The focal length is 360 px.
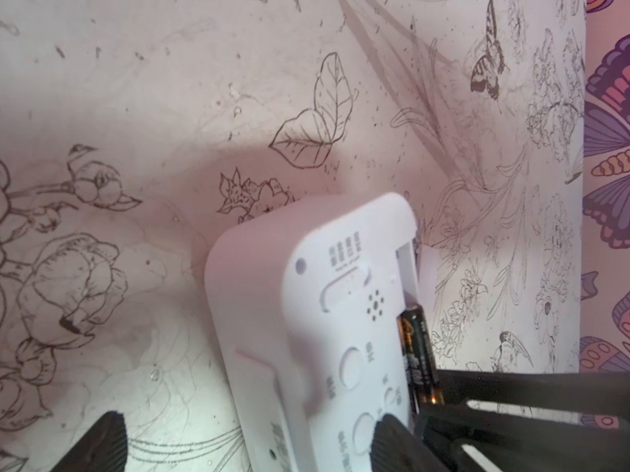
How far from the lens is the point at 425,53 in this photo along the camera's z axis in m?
0.252

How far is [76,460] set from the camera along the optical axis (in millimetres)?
68

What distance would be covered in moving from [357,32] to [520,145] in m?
0.268

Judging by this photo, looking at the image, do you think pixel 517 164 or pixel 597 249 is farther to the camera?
pixel 597 249

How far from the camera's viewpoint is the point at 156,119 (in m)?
0.114

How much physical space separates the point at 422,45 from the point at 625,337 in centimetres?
56.2

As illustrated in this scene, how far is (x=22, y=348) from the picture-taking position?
86 mm

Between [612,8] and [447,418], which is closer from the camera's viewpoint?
[447,418]

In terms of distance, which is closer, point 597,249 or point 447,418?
point 447,418

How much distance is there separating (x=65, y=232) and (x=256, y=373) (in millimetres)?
71

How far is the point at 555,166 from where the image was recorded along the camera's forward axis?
0.491 meters

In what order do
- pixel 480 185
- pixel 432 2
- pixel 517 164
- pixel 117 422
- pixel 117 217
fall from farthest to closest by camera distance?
pixel 517 164, pixel 480 185, pixel 432 2, pixel 117 217, pixel 117 422

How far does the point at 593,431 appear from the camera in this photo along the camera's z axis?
123 millimetres

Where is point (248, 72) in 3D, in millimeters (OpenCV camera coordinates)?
(-28, -63, 143)

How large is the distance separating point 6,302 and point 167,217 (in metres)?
0.052

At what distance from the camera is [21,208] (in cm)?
8.6

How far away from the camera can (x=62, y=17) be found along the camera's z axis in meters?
0.092

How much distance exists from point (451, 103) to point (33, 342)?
286 millimetres

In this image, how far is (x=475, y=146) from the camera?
1.030 feet

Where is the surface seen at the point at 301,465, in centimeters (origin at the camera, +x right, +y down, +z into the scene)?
(-0.5, 6.6, 11.2)

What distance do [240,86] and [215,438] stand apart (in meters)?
0.130

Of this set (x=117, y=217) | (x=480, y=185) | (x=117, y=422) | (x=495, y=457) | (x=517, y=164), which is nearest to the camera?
(x=117, y=422)

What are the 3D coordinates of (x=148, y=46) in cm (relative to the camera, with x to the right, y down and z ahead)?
(-5.6, -6.0, 11.2)
